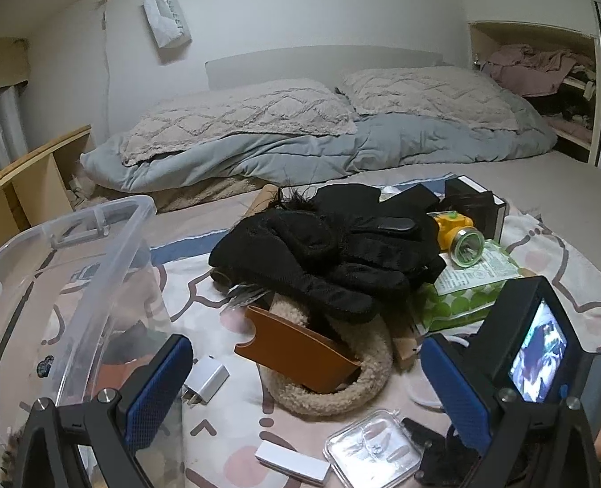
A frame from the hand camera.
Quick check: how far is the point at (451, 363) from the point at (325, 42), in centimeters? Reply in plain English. Between the point at (451, 363) and the point at (325, 42), the distance is 126.3 cm.
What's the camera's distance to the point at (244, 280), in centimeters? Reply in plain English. The camera is separated from the point at (244, 280) by 29.5 cm.
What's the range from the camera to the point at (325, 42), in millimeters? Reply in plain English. Along the camera's viewing axis, the point at (325, 42) is 946 mm out.
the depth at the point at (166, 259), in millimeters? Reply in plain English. Relative to the camera, the point at (166, 259) sits at a depth of 466 mm.
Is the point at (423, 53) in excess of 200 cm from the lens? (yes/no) no
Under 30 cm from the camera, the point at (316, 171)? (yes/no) no
